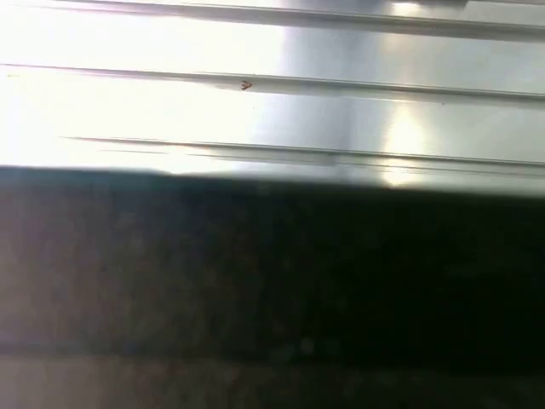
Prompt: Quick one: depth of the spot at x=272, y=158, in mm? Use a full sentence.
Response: The spot at x=272, y=158 lies at roughly 193 mm from the camera.

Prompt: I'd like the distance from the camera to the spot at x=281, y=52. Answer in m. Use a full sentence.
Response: The distance from the camera to the spot at x=281, y=52 is 0.194 m.

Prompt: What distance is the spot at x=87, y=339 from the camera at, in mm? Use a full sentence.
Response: The distance between the lens and the spot at x=87, y=339 is 162 mm.

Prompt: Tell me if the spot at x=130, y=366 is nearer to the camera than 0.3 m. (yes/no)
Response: Yes.

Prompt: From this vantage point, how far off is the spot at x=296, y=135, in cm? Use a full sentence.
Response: The range from the camera to the spot at x=296, y=135 is 19.6 cm.

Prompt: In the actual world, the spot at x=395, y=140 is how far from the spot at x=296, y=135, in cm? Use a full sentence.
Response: Taking depth into account, the spot at x=395, y=140 and the spot at x=296, y=135 are 5.8 cm apart.

